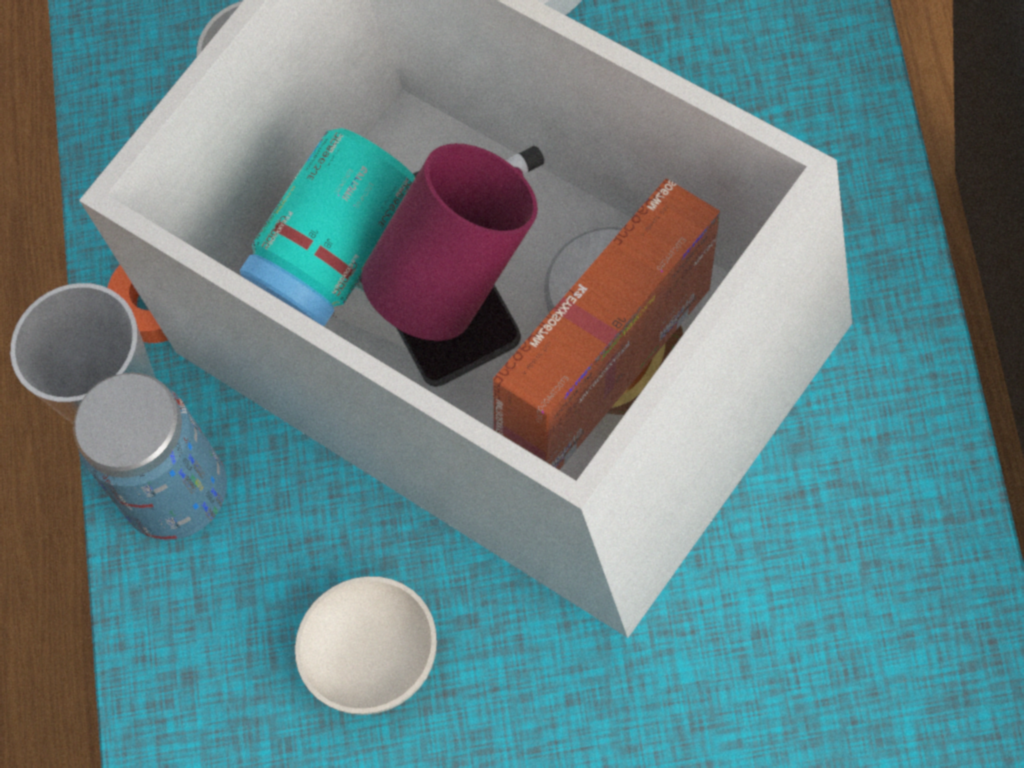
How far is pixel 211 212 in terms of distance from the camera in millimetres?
1738

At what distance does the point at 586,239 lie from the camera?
1762 millimetres

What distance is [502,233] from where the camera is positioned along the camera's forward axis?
1581mm

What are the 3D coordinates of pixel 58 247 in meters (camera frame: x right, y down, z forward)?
(-0.472, -0.142, 2.759)

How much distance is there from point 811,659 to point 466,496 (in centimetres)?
24.0

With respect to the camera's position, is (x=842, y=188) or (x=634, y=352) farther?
(x=842, y=188)

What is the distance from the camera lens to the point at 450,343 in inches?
66.78

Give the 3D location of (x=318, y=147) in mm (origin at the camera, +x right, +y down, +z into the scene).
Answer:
(-123, -150, 1680)

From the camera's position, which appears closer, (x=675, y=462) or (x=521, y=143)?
(x=675, y=462)

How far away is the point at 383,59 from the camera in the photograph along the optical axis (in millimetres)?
1829

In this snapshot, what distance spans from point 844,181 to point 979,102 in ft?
1.758

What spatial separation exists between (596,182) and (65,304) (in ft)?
1.194

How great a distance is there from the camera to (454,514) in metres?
1.698

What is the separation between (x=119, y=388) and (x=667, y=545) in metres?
0.360

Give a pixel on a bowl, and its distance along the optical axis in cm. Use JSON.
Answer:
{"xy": [366, 645], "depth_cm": 170.3}

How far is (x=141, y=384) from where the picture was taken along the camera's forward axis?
5.499 feet

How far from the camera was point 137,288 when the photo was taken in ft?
5.665

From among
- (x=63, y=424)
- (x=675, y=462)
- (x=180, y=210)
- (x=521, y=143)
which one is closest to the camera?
(x=675, y=462)
